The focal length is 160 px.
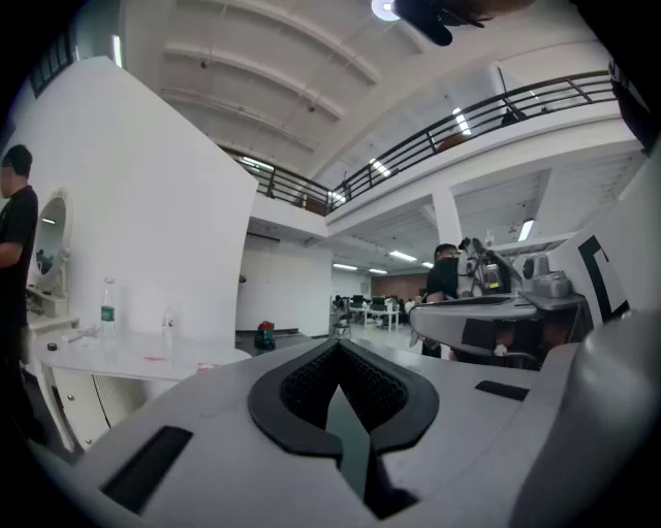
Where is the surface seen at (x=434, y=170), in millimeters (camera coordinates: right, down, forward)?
(1282, -1187, 1599)

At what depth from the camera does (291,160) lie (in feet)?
15.225

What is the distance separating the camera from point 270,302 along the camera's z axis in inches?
140.16

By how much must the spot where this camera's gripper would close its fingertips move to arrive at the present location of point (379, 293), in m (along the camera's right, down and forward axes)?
(2.067, 1.252, 6.617)

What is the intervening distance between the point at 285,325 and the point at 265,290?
1025 mm

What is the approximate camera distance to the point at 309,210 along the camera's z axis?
11.192ft

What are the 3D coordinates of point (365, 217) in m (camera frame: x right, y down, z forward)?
(0.554, -0.813, 2.594)

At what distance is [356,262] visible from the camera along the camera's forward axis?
5.936 meters

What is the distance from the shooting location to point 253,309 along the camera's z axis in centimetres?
330.4

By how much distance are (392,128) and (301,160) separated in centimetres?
308.1

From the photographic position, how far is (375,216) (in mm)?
2429

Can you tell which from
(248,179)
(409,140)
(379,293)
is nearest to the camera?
(248,179)

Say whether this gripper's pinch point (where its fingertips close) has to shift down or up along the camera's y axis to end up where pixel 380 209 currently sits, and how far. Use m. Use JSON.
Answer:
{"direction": "up", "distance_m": 0.914}

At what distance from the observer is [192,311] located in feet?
2.571

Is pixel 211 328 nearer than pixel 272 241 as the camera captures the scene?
Yes

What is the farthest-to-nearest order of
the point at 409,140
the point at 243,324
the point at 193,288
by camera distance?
the point at 243,324
the point at 409,140
the point at 193,288

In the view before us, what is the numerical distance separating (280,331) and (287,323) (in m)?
0.275

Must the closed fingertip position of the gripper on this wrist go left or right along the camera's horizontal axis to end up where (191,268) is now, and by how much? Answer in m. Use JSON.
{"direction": "left", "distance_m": 0.926}

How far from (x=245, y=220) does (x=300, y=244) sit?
3185 millimetres

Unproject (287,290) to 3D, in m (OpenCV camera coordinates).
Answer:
(-1.154, 0.670, 3.870)

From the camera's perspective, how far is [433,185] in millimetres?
1650

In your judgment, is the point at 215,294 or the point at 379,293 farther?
the point at 379,293

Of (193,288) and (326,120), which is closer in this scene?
(193,288)

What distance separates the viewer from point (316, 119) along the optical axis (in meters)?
3.269

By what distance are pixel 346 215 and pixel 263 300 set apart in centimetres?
268.6

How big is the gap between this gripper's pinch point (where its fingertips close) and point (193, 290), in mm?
1151

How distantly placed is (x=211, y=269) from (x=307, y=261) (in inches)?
135.87
